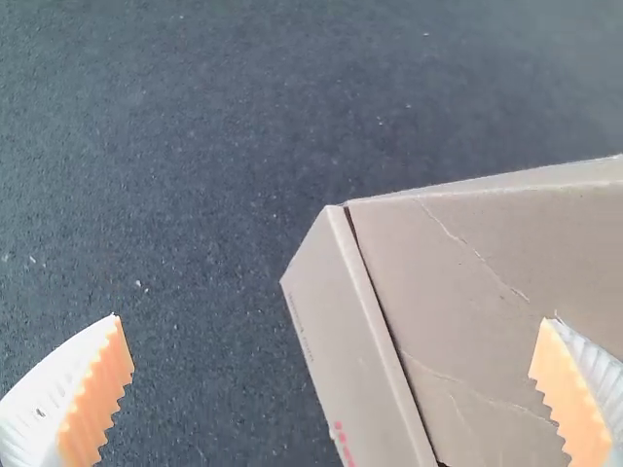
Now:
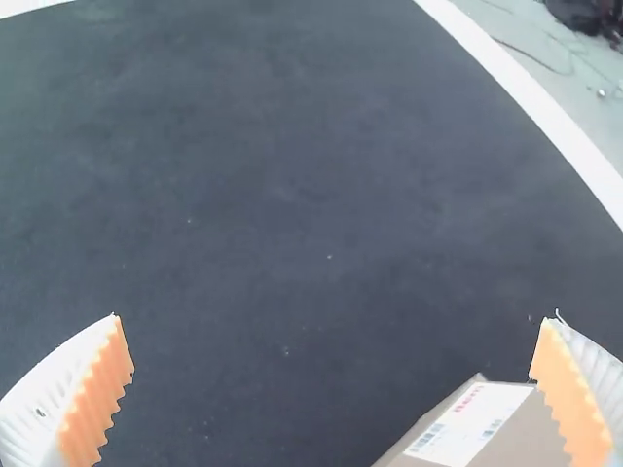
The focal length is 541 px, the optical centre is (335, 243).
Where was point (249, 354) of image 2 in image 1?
[334, 121]
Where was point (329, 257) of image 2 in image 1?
[424, 36]
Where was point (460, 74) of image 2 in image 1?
out of view
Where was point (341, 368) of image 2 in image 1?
[441, 151]
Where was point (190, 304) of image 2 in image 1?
[262, 60]
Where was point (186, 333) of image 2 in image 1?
[256, 91]
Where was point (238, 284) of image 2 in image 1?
[321, 46]
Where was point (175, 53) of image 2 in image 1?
out of view
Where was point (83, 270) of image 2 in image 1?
[131, 25]
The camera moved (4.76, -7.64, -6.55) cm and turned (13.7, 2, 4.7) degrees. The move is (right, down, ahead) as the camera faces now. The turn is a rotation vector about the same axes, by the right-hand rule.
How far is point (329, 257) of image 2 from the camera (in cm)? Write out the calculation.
Match in image 1: (424, 36)
Lens distortion: too large to triangulate
Depth by eye ≈ 45.3 cm
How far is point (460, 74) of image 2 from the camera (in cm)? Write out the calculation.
Match in image 1: out of view, so can't triangulate
Depth by eye ≈ 71.5 cm
